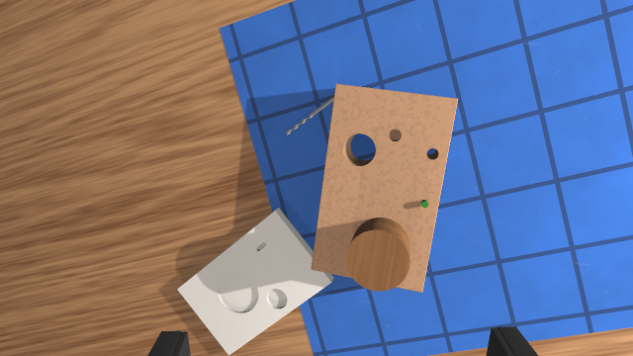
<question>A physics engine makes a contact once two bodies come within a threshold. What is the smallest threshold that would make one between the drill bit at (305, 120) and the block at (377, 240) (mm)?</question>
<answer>6</answer>
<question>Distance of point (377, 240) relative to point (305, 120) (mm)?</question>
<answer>132</answer>
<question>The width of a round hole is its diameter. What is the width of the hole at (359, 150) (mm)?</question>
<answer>25</answer>
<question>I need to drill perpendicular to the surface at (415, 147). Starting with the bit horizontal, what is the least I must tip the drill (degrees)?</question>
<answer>90</answer>
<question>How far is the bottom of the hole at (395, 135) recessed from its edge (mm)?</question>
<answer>19</answer>
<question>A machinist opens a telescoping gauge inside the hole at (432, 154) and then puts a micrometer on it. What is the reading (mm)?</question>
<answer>9</answer>
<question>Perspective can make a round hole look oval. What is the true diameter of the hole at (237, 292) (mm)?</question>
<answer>41</answer>
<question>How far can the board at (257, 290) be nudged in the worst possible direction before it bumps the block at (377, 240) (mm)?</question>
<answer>5</answer>
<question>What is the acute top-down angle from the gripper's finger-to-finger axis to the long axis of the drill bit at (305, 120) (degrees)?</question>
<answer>36</answer>
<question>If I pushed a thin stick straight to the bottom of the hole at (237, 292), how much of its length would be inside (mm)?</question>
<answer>4</answer>
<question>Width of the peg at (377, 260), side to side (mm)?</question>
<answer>44</answer>
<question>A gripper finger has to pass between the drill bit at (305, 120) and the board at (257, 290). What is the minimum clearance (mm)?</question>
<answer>67</answer>
